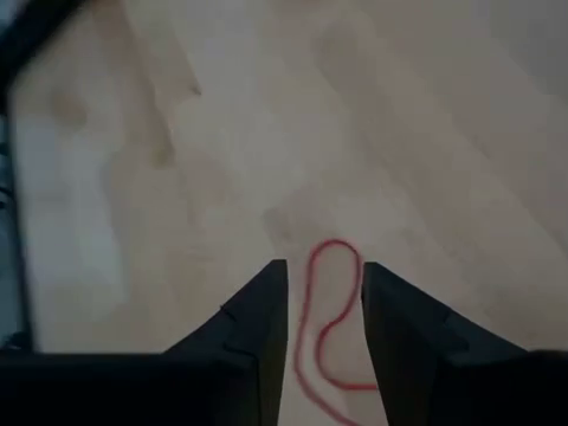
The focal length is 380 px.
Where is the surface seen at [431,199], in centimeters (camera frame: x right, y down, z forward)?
(8.0, -0.7, 20.8)

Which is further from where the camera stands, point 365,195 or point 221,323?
point 365,195

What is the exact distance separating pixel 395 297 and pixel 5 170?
508 millimetres

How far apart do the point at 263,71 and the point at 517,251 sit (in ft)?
0.681

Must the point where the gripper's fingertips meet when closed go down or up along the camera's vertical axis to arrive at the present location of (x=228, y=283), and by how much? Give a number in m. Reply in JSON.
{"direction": "down", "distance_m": 0.028}

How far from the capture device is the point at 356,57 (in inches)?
9.94

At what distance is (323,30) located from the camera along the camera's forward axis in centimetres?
27.1

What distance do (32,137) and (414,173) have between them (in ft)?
1.390

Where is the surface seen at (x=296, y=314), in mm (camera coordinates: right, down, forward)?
(7, 60, 229)

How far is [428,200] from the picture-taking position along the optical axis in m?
0.209

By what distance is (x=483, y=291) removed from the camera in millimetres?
186

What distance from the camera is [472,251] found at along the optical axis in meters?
0.192

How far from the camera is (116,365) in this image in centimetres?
3.6

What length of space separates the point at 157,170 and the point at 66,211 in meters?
0.119

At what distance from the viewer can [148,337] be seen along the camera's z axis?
0.916 feet

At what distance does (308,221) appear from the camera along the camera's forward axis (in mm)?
241

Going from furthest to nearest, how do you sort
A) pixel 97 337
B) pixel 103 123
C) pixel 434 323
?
pixel 103 123, pixel 97 337, pixel 434 323

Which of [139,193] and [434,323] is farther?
[139,193]

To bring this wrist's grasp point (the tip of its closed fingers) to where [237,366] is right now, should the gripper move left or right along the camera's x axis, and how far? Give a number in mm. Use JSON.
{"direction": "left", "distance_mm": 17}

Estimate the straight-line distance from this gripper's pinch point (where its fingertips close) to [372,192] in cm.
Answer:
12.7

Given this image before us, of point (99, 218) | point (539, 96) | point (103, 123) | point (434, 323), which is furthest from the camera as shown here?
point (103, 123)

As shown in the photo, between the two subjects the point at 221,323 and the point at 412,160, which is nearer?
the point at 221,323

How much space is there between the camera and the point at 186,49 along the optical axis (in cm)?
33.9

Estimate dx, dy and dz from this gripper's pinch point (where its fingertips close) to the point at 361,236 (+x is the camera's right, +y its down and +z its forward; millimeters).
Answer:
(34, -6, 113)

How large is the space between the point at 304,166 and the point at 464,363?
0.204m

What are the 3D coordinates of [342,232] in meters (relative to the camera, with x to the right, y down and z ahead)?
(0.035, 0.012, 0.228)

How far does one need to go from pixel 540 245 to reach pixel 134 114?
328 millimetres
